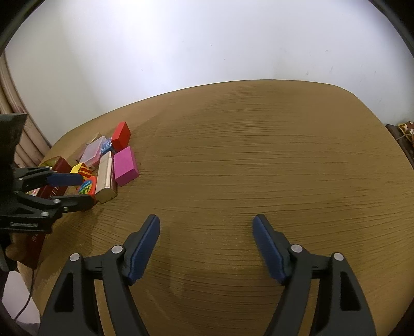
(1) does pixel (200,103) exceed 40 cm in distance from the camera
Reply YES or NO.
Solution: NO
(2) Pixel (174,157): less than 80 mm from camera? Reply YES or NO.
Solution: NO
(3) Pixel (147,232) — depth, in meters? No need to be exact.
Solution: about 0.09 m
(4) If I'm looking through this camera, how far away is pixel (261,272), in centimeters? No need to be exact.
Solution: about 9 cm
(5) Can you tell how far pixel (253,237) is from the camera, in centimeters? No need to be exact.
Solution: about 11 cm
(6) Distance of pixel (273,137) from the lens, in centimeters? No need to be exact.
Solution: about 17 cm
